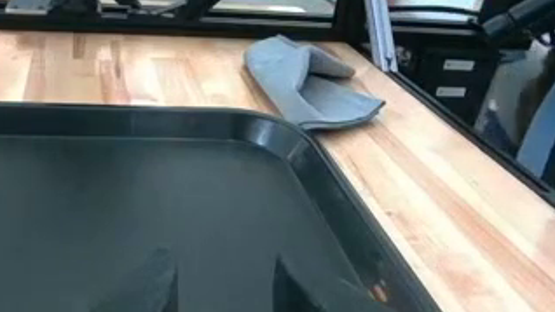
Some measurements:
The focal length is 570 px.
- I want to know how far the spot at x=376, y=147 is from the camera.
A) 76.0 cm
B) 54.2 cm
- B) 54.2 cm
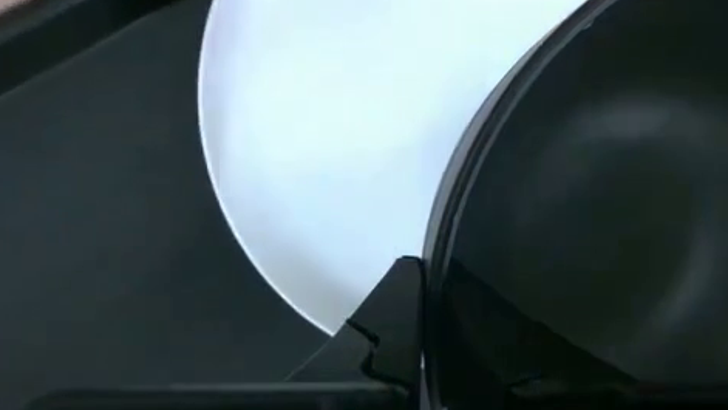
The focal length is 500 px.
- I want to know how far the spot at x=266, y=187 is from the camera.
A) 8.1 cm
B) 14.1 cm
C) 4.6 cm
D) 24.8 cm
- D) 24.8 cm
